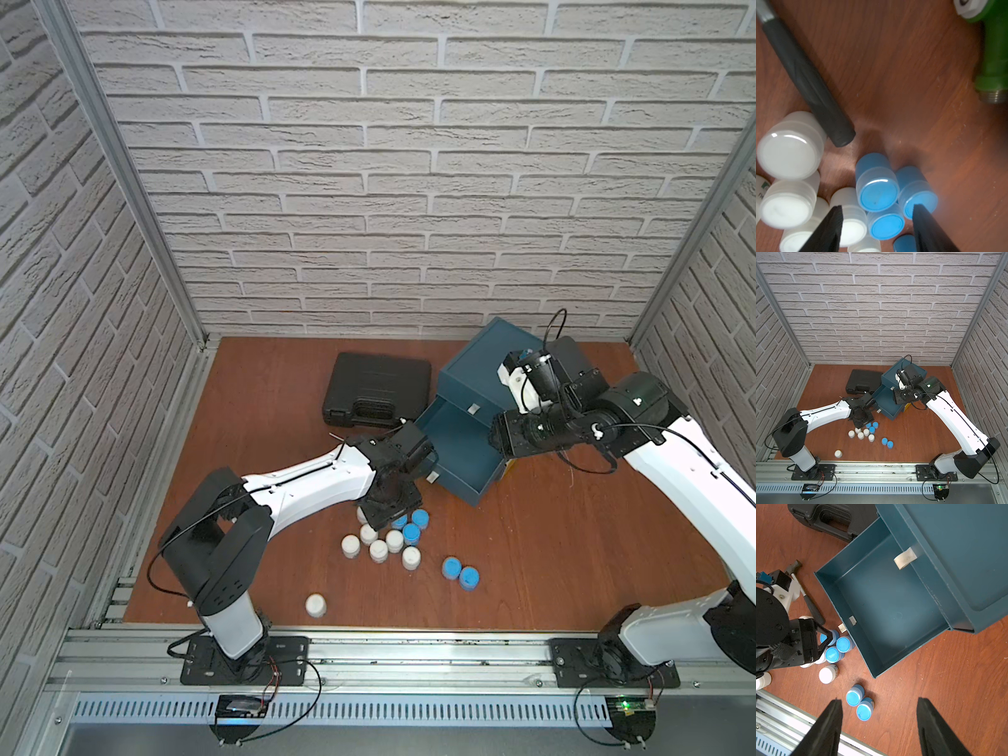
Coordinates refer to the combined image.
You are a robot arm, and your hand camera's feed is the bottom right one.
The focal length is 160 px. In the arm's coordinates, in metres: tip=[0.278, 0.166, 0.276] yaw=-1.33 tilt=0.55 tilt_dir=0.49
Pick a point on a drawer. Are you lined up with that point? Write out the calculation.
Drawer: pixel (883, 606)
Going straight down, the gripper lands at: (900, 654)
Gap right in the picture ≈ -0.036 m
Gap up in the picture ≈ 0.091 m
Picture right, in the arm's axes = (cos(yaw), sin(yaw)) = (cos(-1.33), sin(-1.33)) = (0.238, -0.971)
Picture up, in the arm's axes = (-sin(yaw), cos(yaw)) = (0.971, 0.238)
Move = gap right × picture right + gap up × picture up = -0.036 × (0.238, -0.971) + 0.091 × (0.971, 0.238) = (0.080, 0.057) m
New position = tip + move = (0.278, 0.166) + (0.080, 0.057) = (0.358, 0.223) m
Distance to move = √(0.080² + 0.057²) = 0.098 m
Lined up (within 0.02 m)? 0.098 ≥ 0.02, so no
